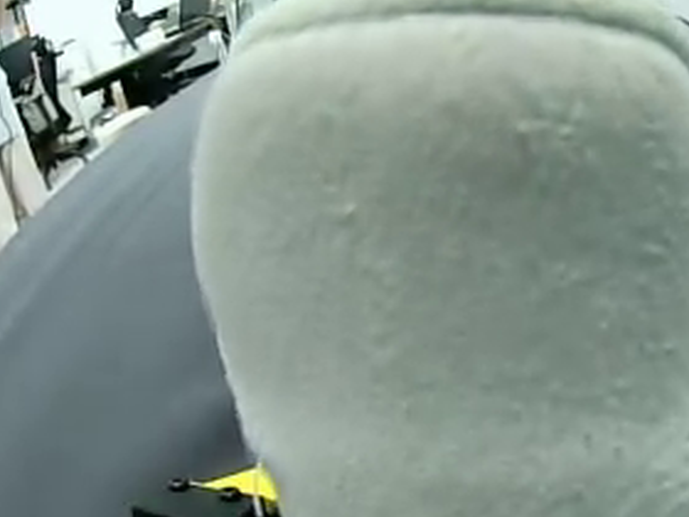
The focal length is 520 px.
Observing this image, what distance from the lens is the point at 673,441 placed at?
1.81 inches

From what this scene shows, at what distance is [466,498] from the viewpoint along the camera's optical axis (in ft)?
0.167

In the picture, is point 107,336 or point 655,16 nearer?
point 655,16

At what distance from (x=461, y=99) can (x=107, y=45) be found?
5.762 m

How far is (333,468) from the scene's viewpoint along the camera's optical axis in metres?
0.057

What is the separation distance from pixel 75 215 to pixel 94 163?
0.146 m

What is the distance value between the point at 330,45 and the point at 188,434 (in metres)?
0.151

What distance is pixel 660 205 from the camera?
0.133ft

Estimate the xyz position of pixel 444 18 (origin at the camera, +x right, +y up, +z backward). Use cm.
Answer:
(0.8, 2.2, -4.3)

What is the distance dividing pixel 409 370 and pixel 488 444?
0.011m

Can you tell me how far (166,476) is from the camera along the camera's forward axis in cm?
15.2

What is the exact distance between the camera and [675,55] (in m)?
0.040

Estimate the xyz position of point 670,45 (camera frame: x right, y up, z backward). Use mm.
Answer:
(30, 22, -40)

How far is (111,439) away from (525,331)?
0.582 ft

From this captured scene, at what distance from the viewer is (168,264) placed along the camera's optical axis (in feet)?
0.871

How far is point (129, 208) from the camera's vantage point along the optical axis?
14.05 inches

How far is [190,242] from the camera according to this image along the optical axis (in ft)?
0.915

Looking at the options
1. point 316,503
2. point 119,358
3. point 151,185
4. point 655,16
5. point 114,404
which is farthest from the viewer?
point 151,185

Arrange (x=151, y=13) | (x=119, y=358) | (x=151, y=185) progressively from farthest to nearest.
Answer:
(x=151, y=13) > (x=151, y=185) > (x=119, y=358)

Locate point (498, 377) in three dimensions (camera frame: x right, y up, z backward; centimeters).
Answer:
(1.4, -1.2, -4.7)

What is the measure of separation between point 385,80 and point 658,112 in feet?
0.082

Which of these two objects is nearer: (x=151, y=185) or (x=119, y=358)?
(x=119, y=358)

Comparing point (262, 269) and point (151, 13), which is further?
point (151, 13)
